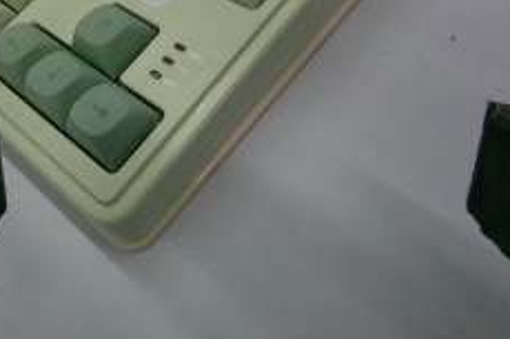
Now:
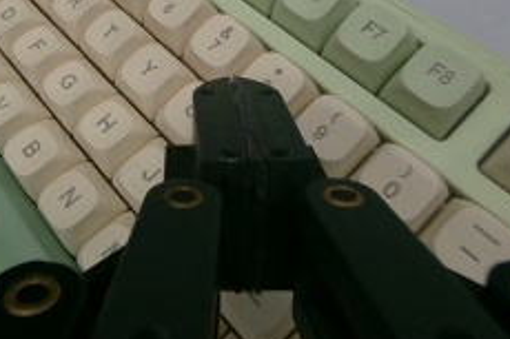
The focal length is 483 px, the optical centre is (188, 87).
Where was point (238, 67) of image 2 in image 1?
out of view
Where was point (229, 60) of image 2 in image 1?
out of view
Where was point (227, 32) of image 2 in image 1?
out of view
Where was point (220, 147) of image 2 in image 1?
out of view
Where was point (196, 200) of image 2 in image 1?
on the gripper
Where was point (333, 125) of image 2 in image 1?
out of view
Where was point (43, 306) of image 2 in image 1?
on the gripper
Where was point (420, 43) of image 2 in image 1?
out of view
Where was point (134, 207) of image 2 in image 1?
out of view
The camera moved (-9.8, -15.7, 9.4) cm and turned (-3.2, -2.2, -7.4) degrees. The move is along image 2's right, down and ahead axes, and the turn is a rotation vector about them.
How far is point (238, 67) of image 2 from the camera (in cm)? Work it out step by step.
Same point in image 1: out of view, so can't triangulate
Estimated depth: about 12.8 cm
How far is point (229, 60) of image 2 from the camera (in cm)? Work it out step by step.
Same point in image 1: out of view, so can't triangulate
Estimated depth: about 12.8 cm
